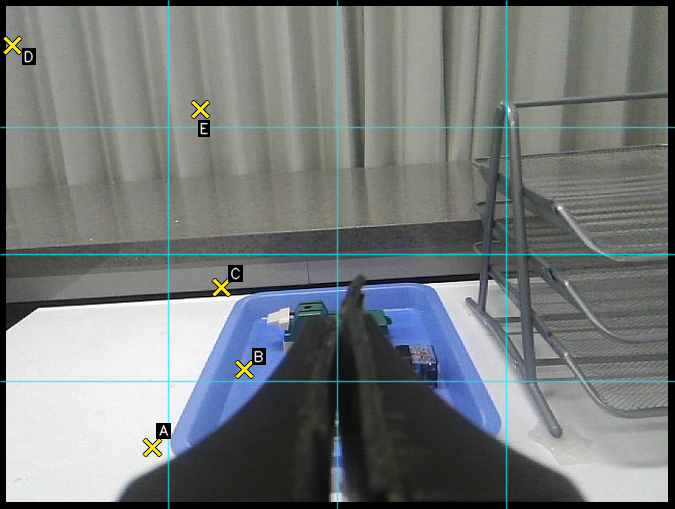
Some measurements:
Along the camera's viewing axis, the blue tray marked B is 553 mm out.
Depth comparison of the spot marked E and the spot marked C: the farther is the spot marked E.
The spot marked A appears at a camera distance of 445 mm.
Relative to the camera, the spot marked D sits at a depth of 1236 mm.
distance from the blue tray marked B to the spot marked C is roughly 245 mm
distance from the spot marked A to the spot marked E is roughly 1018 mm
